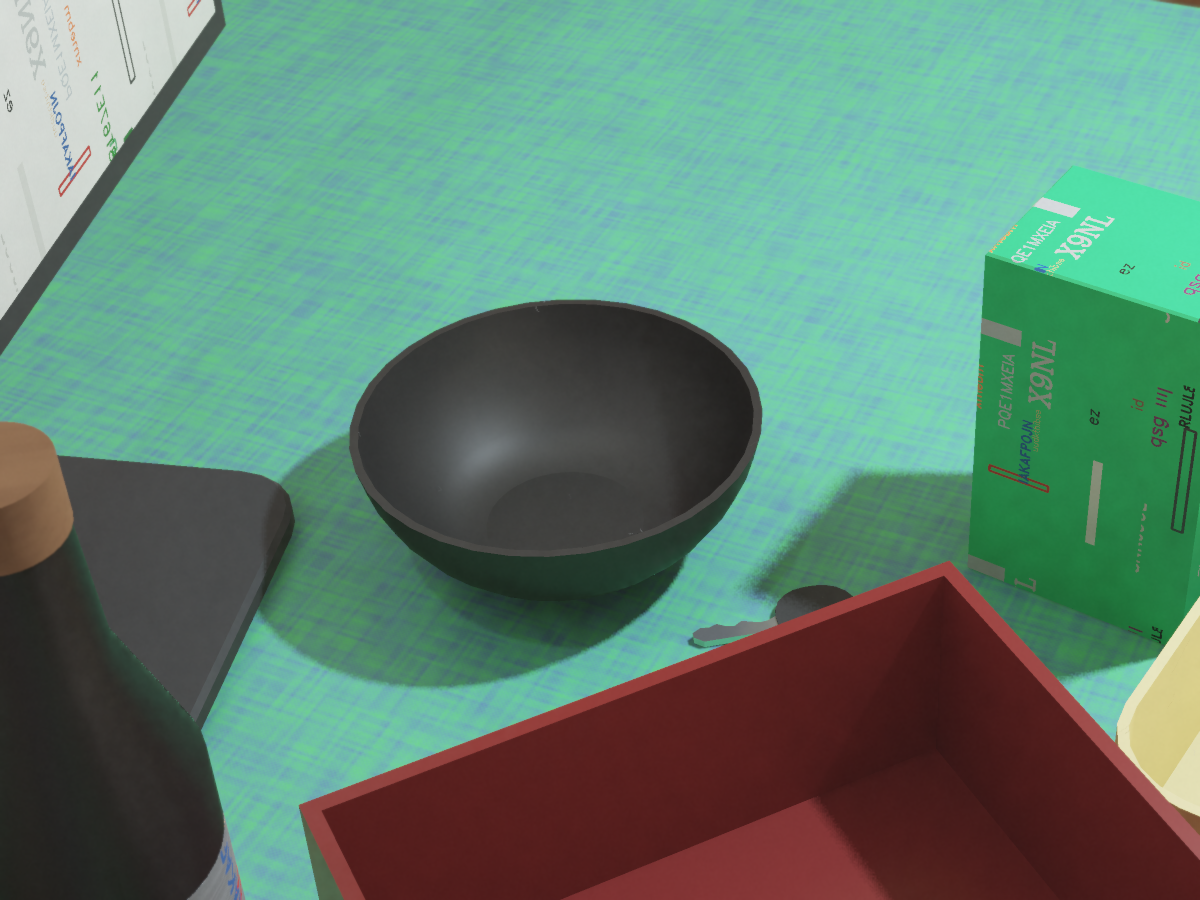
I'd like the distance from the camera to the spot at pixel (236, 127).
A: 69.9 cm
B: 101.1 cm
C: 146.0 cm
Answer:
B
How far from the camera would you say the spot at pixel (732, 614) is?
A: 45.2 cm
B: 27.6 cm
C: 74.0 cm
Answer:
C
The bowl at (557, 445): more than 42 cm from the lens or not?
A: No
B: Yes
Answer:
B
